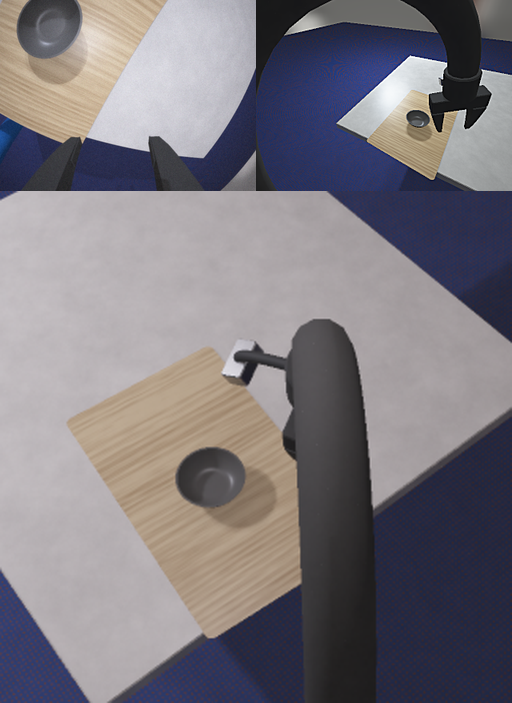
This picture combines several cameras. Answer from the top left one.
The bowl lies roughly 18.1 centimeters from the fingertips.
